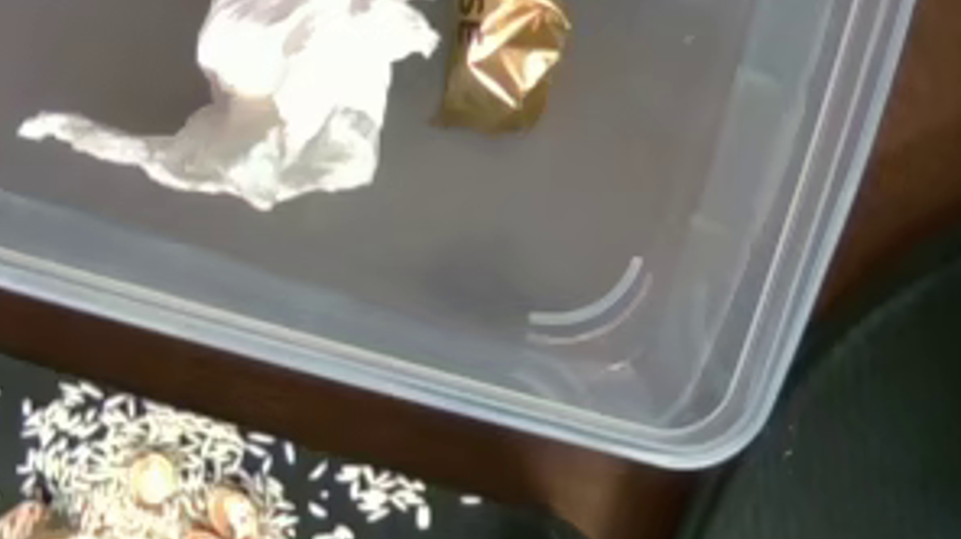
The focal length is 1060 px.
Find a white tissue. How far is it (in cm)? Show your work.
Position in the image: (310, 34)
Edge pixels: (201, 26), (330, 189)
Span in pixels = sqrt((330 - 201)^2 + (189 - 26)^2) = 208 px
Real span ≈ 5.1 cm
Distance from the camera = focal length * real span / span in pixels = 1060 * 5.1 / 208 = 26.0 cm
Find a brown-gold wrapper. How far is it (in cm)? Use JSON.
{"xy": [511, 8], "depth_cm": 28.4}
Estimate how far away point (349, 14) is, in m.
0.26
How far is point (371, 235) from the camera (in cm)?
31.8
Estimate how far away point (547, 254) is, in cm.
32.5
